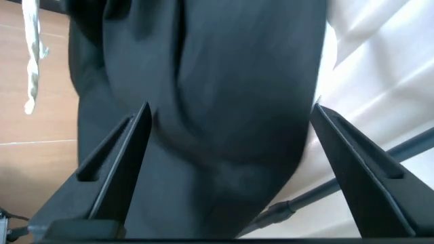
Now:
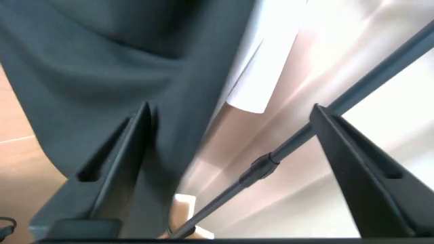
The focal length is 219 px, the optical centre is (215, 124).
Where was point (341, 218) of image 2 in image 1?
out of view
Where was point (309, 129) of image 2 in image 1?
[328, 188]
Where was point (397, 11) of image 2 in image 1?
[412, 91]
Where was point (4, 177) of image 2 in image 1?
[24, 176]
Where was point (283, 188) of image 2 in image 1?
[289, 231]
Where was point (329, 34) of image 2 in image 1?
[350, 97]
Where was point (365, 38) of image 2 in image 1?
[382, 108]
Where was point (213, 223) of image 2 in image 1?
out of view
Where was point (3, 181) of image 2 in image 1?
[22, 180]
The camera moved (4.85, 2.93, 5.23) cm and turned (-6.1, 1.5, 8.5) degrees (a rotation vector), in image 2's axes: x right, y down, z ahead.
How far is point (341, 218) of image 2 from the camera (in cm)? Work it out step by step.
Same point in image 1: out of view, so can't triangulate
Estimated depth ≈ 49.8 cm
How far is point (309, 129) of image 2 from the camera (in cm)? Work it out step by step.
Same point in image 1: (328, 188)
Lens distortion: small
Corrected for the turn = (328, 188) rotated by (6.1, -1.5, -8.5) degrees = (325, 147)
Shift in y = 147 − 129 = 18 px
Pixels from centre = 147 − 124 = 23 px
Depth = (focal length × move down − pixels from centre × move ahead) ÷ shift = (219 × 2.93 − 23 × 5.23) ÷ 18 = (641.67 − 120.29) ÷ 18 = 521.38 ÷ 18 = 29.0 cm
